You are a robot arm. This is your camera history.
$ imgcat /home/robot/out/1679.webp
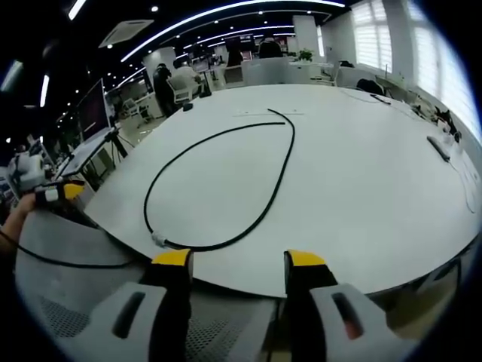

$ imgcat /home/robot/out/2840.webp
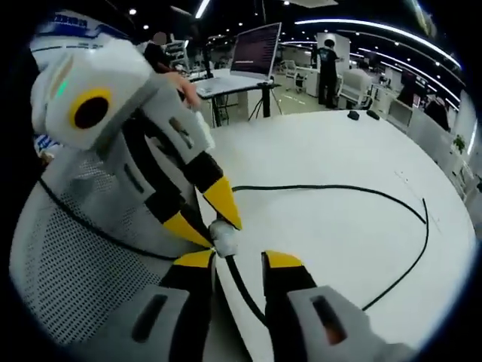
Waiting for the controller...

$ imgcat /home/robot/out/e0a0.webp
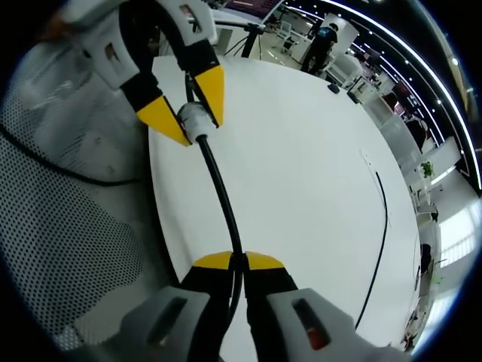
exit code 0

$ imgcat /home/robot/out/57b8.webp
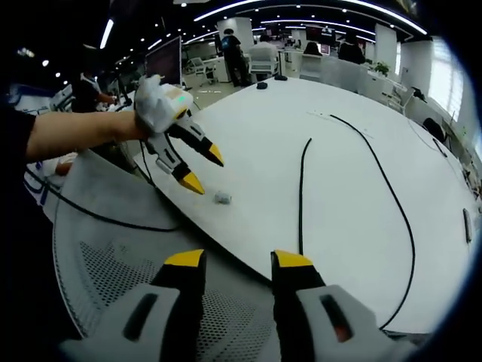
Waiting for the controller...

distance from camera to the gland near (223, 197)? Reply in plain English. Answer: Somewhere near 33.1 cm.
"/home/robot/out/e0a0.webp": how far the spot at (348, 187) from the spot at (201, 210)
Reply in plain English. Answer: Somewhere around 32.5 cm.
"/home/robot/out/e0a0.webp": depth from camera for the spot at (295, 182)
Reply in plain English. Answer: Estimated at 26.1 cm.
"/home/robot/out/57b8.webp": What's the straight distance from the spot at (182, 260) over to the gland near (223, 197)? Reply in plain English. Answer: I get 24.4 cm.
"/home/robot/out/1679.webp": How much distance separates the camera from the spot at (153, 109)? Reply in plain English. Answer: Estimated at 359.3 cm.
